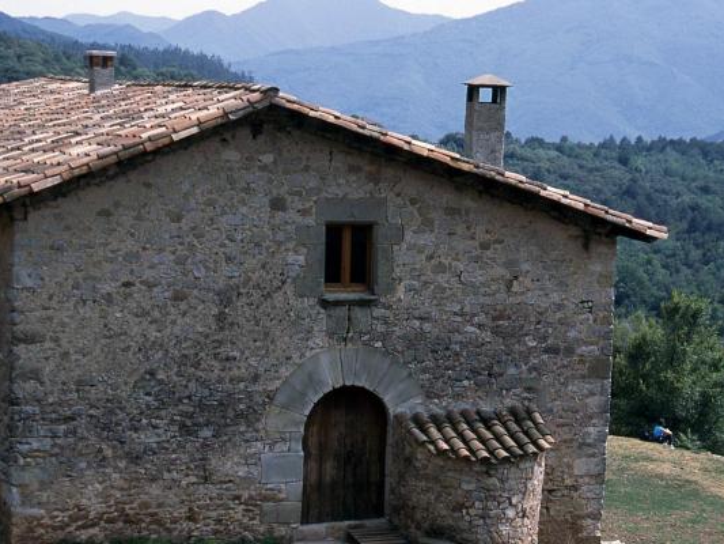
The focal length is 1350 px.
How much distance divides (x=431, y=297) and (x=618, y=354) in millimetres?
27914

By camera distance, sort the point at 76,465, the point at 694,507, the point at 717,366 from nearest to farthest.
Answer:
the point at 76,465 → the point at 694,507 → the point at 717,366

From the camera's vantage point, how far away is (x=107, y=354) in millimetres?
12222

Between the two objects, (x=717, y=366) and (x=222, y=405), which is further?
(x=717, y=366)

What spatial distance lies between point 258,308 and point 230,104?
192cm

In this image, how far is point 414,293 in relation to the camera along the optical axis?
13185mm

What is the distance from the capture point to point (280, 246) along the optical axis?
1272 centimetres

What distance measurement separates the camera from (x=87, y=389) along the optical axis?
1217cm

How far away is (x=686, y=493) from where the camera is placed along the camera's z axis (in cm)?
1969

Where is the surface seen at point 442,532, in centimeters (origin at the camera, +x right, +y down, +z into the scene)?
(76, 247, 1278)

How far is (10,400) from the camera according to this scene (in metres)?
11.9

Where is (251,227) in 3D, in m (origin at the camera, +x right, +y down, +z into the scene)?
(-1.02, -0.41, 12.60)

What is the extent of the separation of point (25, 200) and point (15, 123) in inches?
152

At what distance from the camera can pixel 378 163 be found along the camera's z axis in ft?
42.6

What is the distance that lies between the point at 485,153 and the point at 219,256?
16.0ft

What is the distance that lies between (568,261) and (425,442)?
7.83ft

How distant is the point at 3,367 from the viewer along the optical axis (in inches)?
479

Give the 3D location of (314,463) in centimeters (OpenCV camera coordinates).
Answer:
(-47, 189, 1337)

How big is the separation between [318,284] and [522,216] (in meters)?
2.18

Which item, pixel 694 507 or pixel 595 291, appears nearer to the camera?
pixel 595 291

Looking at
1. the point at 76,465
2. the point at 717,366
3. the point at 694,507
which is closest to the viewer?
the point at 76,465

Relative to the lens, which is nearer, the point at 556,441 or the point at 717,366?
the point at 556,441

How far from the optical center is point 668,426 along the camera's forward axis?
35885 mm
